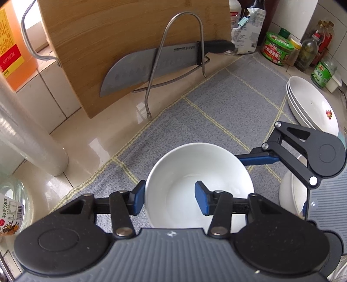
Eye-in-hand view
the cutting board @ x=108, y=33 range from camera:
13.6 cm.
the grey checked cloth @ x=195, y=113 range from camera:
25.7 cm.
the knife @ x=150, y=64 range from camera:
19.2 cm.
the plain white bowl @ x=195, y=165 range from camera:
17.3 cm.
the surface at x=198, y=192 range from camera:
13.0 cm.
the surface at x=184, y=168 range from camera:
17.2 cm.
